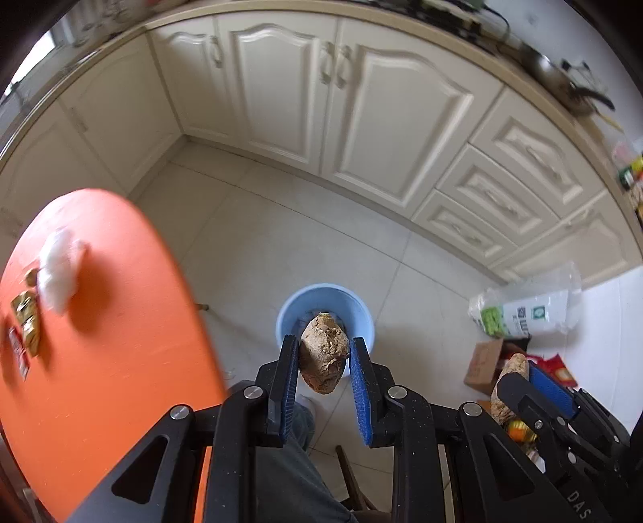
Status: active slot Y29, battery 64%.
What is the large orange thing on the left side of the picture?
It is a table with a rounded orange top.
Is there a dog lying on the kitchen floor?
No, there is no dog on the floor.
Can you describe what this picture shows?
A black gripper holds a brown, potato-like lump above a light blue bucket on a tiled kitchen floor, with cream cabinets behind and an orange table on the left.
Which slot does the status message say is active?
The active slot is Y29.
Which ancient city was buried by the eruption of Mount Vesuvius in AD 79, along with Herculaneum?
Pompeii was buried by that eruption.
Tell me which of the surface at column 343, row 269 and the blue bucket at pixel column 363, row 318 sits nearer to the lens.
The blue bucket at pixel column 363, row 318
